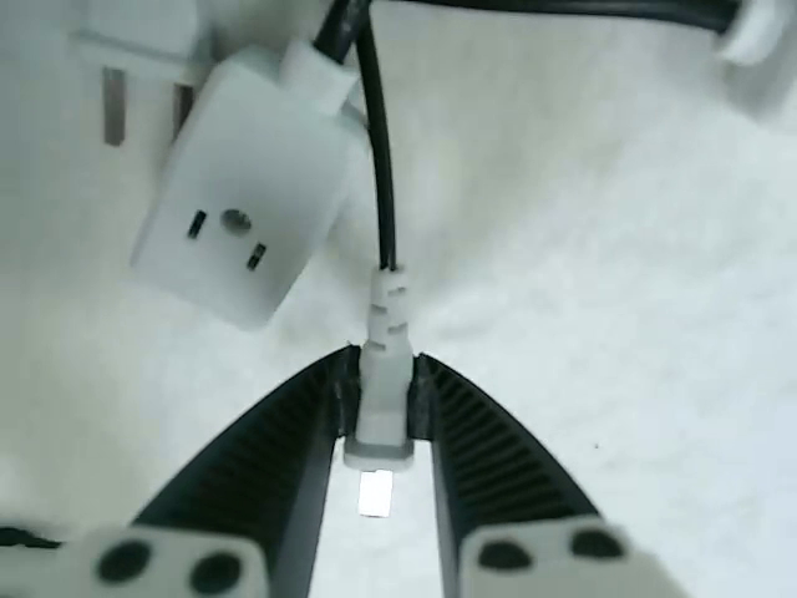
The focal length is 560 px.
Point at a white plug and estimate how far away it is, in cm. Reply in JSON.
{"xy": [269, 155], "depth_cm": 10.1}
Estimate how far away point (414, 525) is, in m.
0.168
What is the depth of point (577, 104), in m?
0.106
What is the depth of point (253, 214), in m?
0.106
